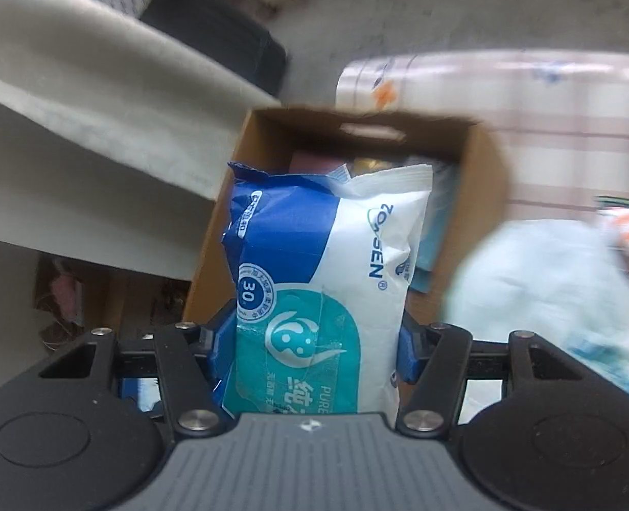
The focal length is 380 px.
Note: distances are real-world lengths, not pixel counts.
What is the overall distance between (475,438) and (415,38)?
3.521 feet

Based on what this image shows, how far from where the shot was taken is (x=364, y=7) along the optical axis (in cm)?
101.3

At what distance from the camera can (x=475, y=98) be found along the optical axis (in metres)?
0.385

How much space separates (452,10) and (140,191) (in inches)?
36.54

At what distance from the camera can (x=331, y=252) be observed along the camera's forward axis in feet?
0.355

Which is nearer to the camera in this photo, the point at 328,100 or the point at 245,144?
the point at 245,144

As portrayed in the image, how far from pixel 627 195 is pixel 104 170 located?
0.850m

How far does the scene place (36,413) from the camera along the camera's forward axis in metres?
0.049

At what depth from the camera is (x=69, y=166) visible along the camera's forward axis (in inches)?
24.67

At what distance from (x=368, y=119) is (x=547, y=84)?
209 millimetres

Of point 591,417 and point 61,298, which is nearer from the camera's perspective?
point 591,417

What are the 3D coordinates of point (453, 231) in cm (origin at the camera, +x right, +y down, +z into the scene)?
(10.6, -1.7, 27.7)

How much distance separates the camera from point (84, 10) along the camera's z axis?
0.505 meters

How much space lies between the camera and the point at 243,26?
0.993 metres

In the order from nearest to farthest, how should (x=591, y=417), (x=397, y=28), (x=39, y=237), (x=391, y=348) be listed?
(x=591, y=417) < (x=391, y=348) < (x=39, y=237) < (x=397, y=28)

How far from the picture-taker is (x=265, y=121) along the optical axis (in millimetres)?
444

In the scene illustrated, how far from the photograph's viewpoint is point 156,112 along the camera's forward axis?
707 mm

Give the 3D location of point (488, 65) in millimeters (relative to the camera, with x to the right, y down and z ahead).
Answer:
(208, -220, 377)

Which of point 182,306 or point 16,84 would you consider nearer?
point 16,84

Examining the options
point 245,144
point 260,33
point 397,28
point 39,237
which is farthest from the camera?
point 260,33

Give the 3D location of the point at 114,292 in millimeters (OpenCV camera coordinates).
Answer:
(-573, 115, 987)

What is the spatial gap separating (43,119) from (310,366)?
2.030 feet

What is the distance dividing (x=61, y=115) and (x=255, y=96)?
0.496 m
